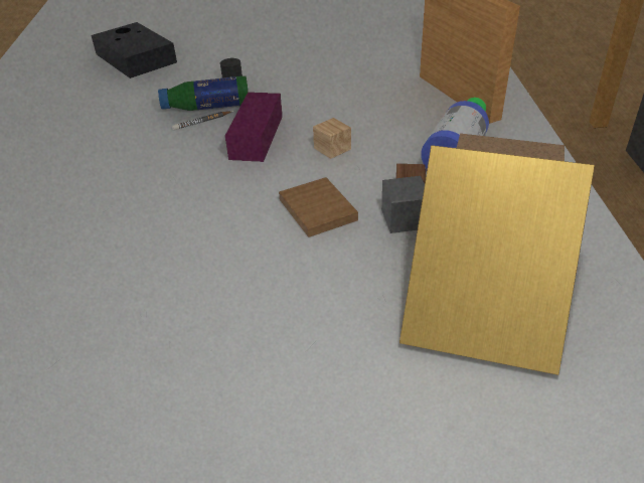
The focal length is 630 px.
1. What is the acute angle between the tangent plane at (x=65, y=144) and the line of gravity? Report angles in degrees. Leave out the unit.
90
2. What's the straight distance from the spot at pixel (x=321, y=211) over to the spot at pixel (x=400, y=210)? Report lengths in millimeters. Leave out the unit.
94
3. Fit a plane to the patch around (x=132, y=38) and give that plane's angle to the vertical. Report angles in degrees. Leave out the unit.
89
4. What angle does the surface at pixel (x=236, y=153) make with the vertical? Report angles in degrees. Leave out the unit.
0
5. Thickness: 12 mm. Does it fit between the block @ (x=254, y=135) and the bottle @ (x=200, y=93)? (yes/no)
Yes.
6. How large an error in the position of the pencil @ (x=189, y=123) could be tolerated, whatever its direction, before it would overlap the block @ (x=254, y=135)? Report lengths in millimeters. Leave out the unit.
28
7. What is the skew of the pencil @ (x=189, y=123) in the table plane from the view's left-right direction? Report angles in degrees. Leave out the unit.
29
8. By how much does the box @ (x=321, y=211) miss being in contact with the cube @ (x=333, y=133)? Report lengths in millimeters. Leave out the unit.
61
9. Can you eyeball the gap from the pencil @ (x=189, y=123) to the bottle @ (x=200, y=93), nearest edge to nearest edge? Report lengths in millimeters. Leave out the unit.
11
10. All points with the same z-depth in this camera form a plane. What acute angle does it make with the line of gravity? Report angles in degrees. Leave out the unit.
40
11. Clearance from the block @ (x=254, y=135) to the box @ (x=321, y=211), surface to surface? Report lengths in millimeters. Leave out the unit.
91
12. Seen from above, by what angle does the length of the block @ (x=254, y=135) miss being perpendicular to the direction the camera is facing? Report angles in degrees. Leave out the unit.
81
